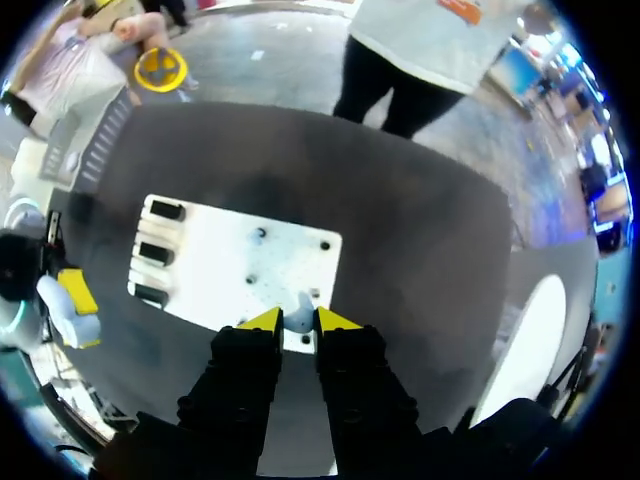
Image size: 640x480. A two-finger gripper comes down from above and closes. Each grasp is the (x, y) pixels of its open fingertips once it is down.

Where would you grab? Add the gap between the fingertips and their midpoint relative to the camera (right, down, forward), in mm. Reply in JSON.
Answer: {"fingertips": [[167, 226], [174, 198]], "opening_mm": 42, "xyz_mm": [-192, -30, 252]}

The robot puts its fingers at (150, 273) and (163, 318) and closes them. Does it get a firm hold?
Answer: Yes

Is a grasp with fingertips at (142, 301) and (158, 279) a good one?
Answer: Yes

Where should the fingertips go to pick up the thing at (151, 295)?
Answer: [[152, 307], [157, 279]]

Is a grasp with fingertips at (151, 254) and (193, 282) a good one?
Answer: No

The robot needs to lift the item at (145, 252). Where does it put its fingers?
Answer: [[157, 267], [163, 238]]

